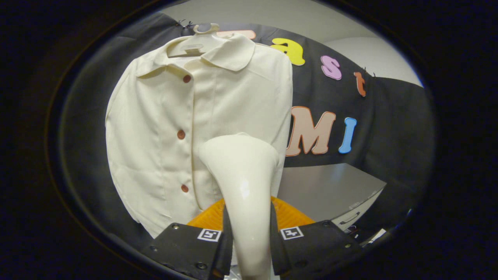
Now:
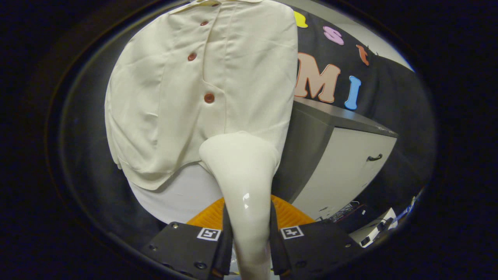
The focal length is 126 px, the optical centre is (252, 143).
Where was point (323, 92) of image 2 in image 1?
[317, 145]
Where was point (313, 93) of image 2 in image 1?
[307, 149]
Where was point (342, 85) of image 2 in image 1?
[337, 131]
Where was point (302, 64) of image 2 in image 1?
[296, 120]
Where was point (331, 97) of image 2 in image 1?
[325, 148]
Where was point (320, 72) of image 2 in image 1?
[315, 124]
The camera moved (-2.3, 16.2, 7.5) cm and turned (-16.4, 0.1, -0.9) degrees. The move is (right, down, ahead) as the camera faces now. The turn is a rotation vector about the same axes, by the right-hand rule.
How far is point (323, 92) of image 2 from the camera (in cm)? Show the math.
In image 1: (317, 145)
Lens distortion: too large to triangulate
Depth by eye: about 58.2 cm
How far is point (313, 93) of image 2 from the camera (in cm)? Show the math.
In image 1: (307, 149)
Lens distortion: too large to triangulate
Depth by eye: about 58.2 cm
